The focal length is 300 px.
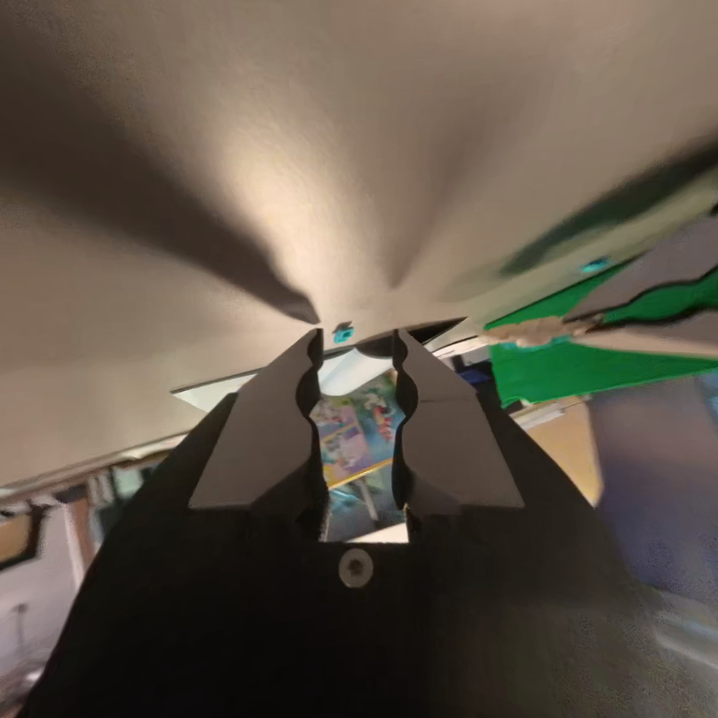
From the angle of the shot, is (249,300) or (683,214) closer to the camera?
(249,300)

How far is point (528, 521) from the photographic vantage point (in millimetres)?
60

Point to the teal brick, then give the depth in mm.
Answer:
[344,334], 178 mm

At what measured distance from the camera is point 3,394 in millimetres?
110

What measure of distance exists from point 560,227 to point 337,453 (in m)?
0.390

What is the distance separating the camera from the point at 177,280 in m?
0.078

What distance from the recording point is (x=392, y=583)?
0.048 m

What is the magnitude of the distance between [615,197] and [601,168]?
38 millimetres

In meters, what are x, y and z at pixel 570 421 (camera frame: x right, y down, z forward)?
(0.393, 0.116, 0.560)

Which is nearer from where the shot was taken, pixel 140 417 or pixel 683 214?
pixel 683 214

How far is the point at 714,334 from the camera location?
0.123 m

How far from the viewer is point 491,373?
1625 mm

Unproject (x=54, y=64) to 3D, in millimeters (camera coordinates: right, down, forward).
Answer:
(-33, -32, 32)

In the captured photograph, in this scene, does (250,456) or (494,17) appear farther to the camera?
(250,456)

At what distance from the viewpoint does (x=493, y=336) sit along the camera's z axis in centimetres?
17.0

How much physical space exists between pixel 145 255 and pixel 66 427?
195 mm

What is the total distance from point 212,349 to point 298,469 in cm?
9.1

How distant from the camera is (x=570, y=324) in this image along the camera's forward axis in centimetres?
15.4
